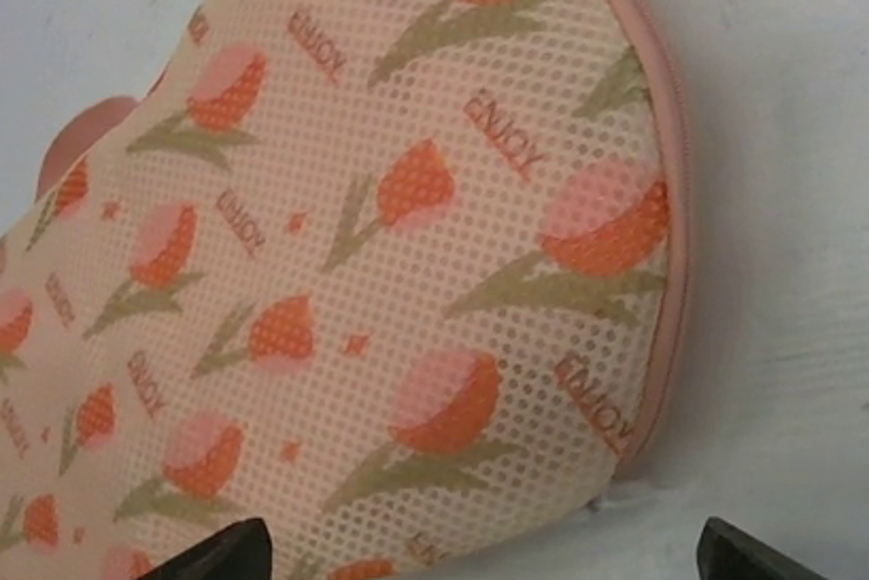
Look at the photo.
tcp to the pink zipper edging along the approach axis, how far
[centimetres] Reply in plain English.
The along-axis distance from the fingertips to the pink zipper edging works out to 8.6 centimetres.
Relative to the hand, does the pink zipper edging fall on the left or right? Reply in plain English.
Measured against the claw, the pink zipper edging lies right.
